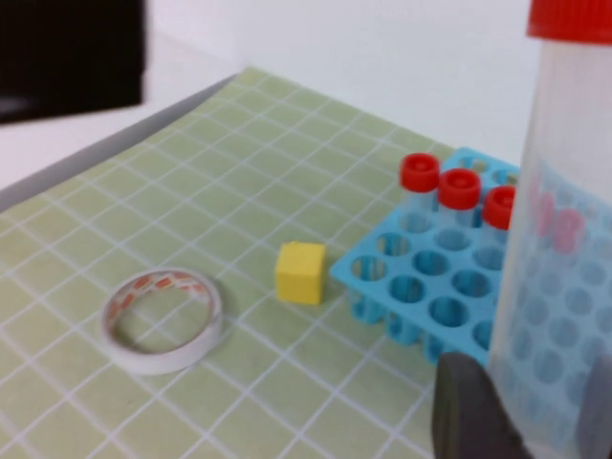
Relative to the surface at 64,387, how far back does the surface at 306,23 sit?
around 303 mm
Camera distance of the surface at 247,383?
around 426 mm
Does the surface at 334,153 lie beyond 300 mm of the camera? Return a boolean.
true
Need to know the nearer one: the surface at 320,316 or the surface at 418,36.
the surface at 320,316
what is distance of the surface at 420,143 to the camera
around 663 mm
